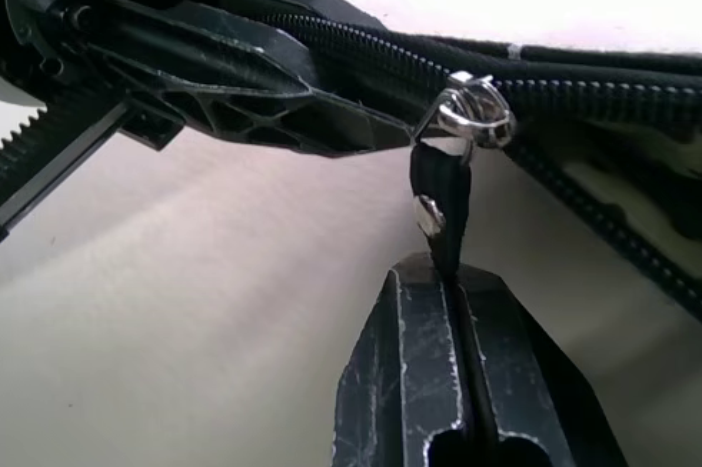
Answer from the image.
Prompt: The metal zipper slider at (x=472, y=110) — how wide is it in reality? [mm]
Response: 10 millimetres

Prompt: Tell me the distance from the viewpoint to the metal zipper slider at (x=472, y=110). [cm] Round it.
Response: 7 centimetres

